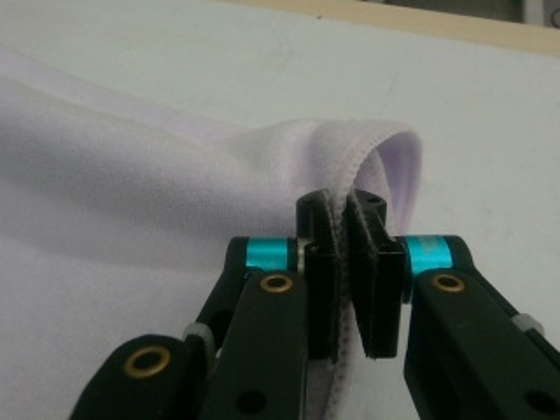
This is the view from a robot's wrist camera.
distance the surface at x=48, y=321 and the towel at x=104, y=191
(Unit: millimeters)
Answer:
57 mm.
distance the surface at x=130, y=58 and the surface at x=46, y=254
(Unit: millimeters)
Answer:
154 mm.
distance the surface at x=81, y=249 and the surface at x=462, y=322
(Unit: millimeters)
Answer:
163 mm.
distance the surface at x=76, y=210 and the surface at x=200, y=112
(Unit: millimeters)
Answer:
86 mm.
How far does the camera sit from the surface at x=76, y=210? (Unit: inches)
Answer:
7.1 in.
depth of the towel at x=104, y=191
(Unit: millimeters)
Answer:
172 mm.
